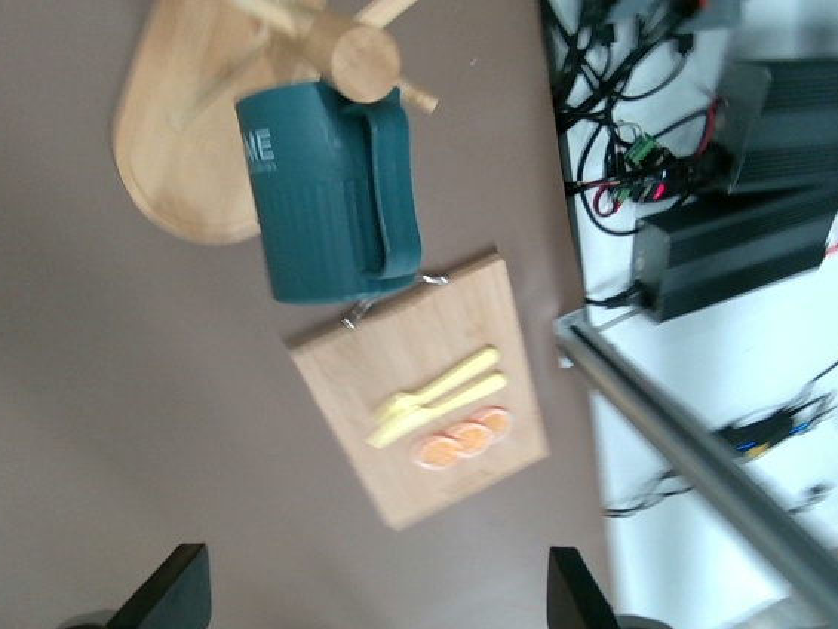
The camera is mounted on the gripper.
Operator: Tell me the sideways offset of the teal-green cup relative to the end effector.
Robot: left 0.025 m
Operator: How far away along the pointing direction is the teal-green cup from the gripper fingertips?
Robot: 0.083 m
